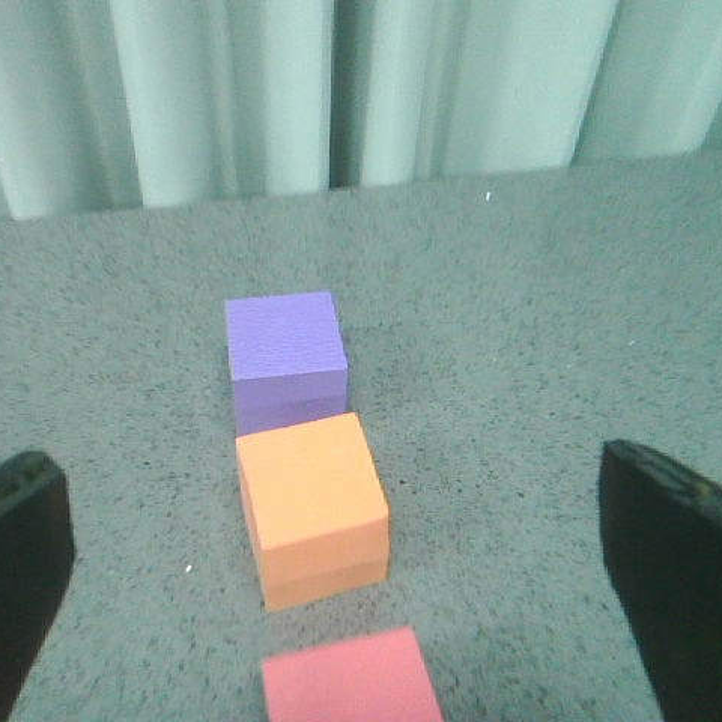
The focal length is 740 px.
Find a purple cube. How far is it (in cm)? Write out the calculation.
Location: (289, 364)
Endpoints: (230, 368), (345, 355)
Apparent size = √((345 - 230)² + (368 - 355)²) = 116 px
Actual size ≈ 6.0 cm
Distance from the camera = focal length · actual size / apparent size = 740 · 6.0 / 116 = 38.3 cm
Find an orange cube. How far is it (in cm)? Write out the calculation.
Location: (312, 495)
Endpoints: (296, 425), (335, 593)
Apparent size = √((335 - 296)² + (593 - 425)²) = 172 px
Actual size ≈ 8.1 cm
Distance from the camera = focal length · actual size / apparent size = 740 · 8.1 / 172 = 34.8 cm
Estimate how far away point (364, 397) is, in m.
0.440
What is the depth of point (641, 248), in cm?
54.7
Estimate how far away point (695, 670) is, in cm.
7.9
